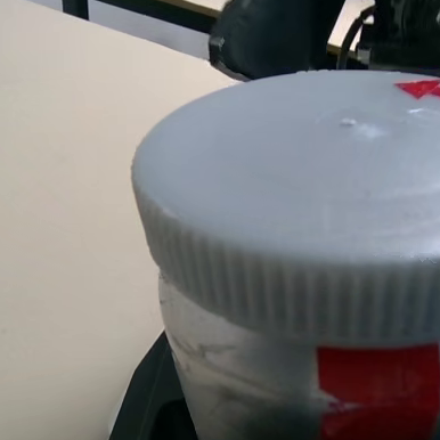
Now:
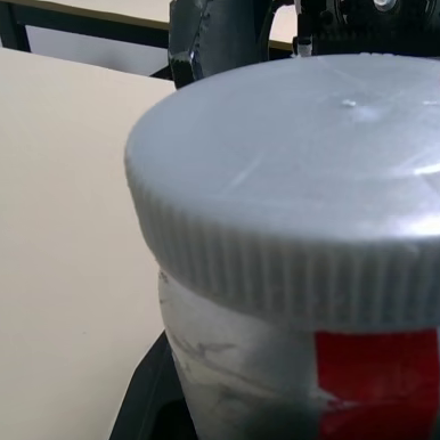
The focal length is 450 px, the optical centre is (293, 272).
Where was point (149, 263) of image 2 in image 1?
hidden
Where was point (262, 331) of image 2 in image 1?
moved
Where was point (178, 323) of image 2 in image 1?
on the gripper
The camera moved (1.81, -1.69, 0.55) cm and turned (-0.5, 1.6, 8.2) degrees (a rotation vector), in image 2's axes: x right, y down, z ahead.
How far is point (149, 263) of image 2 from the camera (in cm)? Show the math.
Same point in image 1: hidden, so can't triangulate
Estimated depth ~ 35.3 cm
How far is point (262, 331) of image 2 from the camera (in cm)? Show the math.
Same point in image 1: it moved, so can't triangulate
Estimated depth ~ 6.0 cm
